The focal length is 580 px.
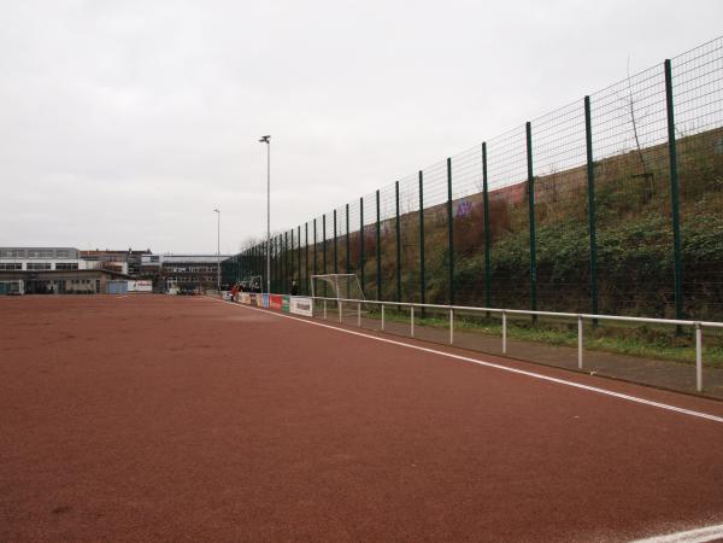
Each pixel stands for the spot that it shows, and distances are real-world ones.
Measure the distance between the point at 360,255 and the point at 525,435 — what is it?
858 inches

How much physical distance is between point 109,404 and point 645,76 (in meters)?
11.5

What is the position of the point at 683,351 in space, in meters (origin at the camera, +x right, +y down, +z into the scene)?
(5.42, 1.35, 9.80)

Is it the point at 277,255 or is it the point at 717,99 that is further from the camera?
the point at 277,255

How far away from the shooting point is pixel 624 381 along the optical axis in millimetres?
7902

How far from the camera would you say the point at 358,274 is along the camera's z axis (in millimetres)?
29375

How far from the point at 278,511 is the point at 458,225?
57.6ft

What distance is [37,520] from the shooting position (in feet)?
10.8

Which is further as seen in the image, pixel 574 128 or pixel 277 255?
pixel 277 255

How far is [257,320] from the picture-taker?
22500 millimetres

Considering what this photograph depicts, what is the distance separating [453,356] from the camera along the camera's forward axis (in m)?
10.8

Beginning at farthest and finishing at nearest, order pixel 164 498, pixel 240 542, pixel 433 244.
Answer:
pixel 433 244 > pixel 164 498 > pixel 240 542

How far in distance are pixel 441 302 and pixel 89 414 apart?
1607cm

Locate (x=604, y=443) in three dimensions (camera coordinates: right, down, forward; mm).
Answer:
(2015, 1425, 4836)

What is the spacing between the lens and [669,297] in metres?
12.1

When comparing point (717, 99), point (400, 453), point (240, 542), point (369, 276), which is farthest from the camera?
point (369, 276)

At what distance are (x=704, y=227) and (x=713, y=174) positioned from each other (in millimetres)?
1536

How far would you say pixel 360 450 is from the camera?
15.3 feet

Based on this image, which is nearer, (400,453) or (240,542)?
(240,542)

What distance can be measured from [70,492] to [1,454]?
4.26ft

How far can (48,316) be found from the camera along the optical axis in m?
26.5

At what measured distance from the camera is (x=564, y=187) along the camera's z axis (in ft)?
50.3

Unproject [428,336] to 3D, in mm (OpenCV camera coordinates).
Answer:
(1711, 1649, 14906)
